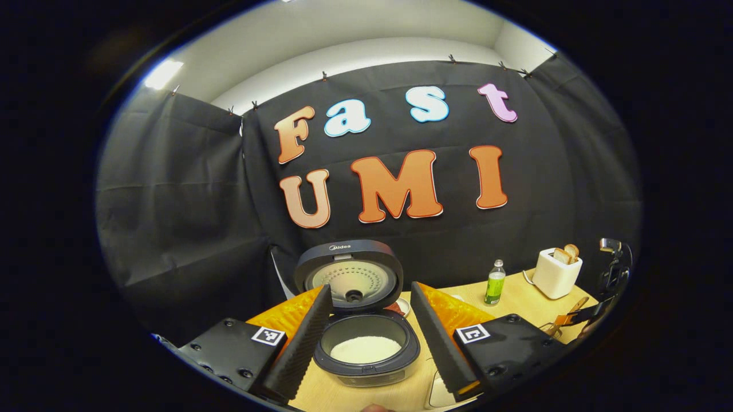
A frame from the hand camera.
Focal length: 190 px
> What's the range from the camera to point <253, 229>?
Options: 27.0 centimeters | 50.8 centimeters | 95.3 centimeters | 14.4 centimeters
95.3 centimeters
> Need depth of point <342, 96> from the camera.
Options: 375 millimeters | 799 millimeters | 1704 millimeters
799 millimeters
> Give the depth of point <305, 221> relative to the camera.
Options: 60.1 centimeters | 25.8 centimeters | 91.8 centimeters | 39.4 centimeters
91.8 centimeters
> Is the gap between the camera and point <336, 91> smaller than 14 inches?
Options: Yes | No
No
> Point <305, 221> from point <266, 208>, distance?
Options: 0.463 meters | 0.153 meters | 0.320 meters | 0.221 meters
0.320 meters
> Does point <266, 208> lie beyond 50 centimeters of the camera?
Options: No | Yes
Yes
